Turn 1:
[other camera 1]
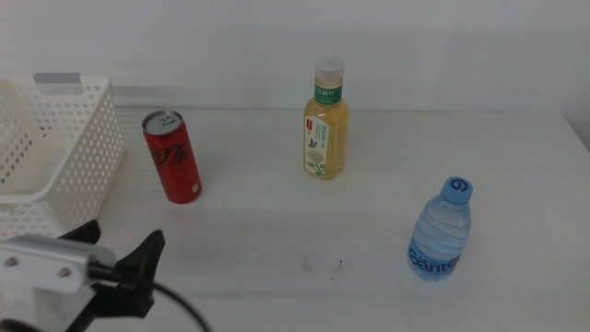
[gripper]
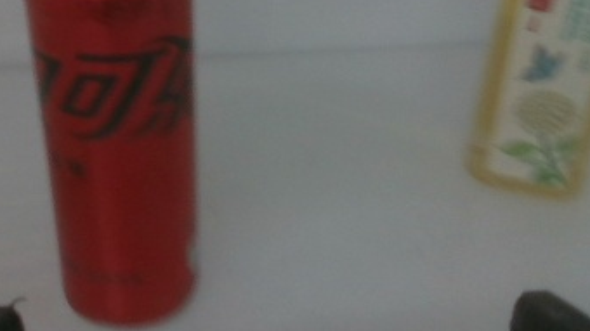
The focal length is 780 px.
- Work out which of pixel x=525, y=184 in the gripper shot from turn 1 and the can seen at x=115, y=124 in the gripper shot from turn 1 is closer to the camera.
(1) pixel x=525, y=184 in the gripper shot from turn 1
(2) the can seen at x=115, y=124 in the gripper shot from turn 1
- (2)
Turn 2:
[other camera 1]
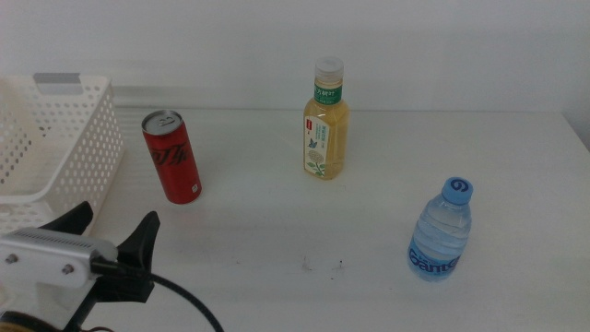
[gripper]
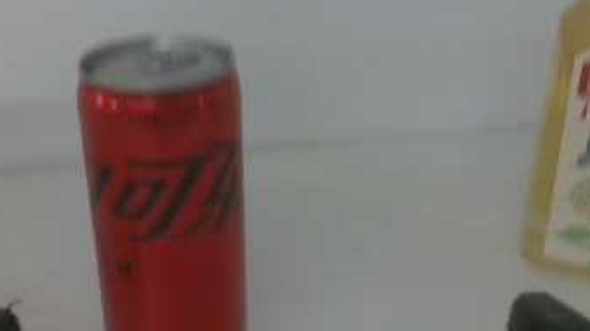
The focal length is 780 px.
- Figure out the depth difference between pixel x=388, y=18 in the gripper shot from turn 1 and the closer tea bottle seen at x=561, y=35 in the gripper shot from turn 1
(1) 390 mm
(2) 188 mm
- (2)
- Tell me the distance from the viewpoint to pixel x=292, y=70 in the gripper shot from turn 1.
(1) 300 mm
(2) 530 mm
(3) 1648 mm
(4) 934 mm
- (2)
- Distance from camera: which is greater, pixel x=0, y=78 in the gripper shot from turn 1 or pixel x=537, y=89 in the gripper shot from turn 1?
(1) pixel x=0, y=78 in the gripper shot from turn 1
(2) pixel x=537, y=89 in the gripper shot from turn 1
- (1)
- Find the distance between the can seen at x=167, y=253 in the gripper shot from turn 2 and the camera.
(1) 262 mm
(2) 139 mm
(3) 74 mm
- (1)
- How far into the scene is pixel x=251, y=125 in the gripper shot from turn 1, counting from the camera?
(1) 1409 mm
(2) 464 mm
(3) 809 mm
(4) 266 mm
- (2)
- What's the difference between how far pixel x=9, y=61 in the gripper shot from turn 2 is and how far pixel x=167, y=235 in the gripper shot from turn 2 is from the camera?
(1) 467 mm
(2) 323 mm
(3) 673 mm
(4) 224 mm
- (4)
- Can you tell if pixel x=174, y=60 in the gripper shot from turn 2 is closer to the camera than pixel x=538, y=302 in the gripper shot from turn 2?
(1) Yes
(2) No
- (2)
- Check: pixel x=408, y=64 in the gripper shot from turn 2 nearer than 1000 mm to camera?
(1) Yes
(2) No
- (1)
